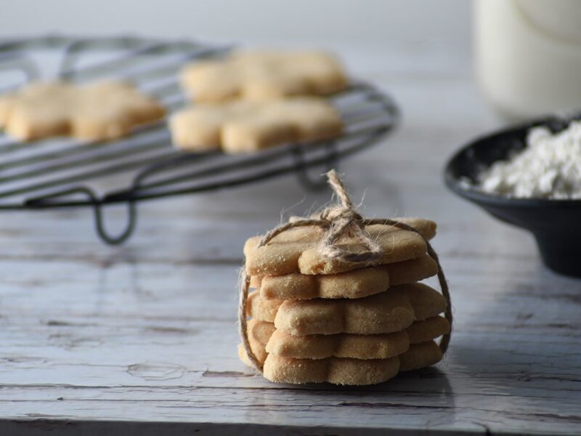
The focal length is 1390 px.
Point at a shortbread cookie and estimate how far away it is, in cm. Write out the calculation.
Pixel: (338, 342)
Endpoints: (240, 346), (449, 330)
Span in pixels = sqrt((449 - 240)**2 + (346 - 330)**2) = 210 px
Actual span ~ 6.5 cm
Depth = focal length * actual span / span in pixels = 1390 * 6.5 / 210 = 43.0 cm
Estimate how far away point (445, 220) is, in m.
0.600
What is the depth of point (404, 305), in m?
0.433
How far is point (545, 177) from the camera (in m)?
0.498
